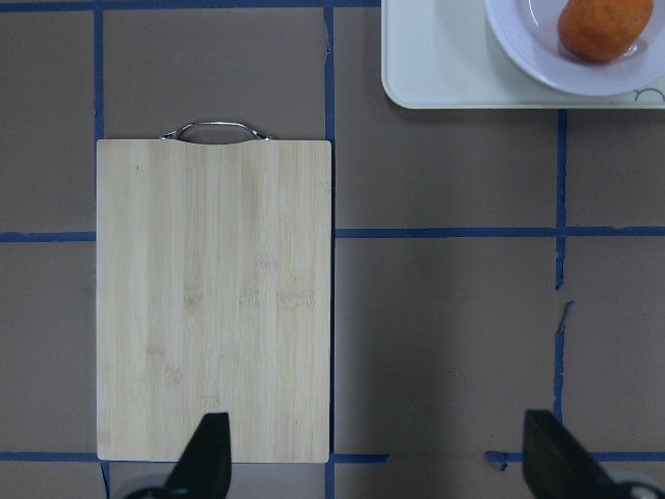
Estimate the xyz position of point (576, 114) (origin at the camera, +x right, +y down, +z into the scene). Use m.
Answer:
(0.248, -0.141, 0.496)

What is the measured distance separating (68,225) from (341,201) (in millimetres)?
285

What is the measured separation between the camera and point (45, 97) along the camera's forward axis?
49.8cm

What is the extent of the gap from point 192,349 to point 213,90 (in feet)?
0.875

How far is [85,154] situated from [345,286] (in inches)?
11.88

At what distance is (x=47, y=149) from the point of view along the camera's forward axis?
1.637 feet

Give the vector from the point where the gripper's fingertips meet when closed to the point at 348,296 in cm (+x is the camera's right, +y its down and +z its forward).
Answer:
(0.1, -1.0, 34.2)

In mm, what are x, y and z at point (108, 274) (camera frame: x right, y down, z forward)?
(-232, 24, 493)

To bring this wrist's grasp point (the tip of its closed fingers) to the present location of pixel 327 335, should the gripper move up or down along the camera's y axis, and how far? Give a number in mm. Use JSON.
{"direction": "down", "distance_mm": 29}

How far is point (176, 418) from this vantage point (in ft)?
1.626

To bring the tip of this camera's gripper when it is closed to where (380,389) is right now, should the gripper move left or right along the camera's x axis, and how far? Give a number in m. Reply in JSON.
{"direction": "right", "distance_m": 0.035}

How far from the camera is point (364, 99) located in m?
0.495

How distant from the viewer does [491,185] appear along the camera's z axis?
497 mm

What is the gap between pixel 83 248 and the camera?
1.646ft

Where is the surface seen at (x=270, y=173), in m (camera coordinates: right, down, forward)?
(-0.066, -0.080, 0.490)

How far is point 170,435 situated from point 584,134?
20.74 inches

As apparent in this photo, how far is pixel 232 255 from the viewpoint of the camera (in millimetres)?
491

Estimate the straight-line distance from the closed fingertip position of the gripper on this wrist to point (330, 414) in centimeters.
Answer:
36.4

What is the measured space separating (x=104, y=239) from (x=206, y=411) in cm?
20.4

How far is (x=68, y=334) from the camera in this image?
505 mm

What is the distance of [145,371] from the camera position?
1.623ft

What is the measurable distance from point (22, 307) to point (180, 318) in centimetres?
17.1
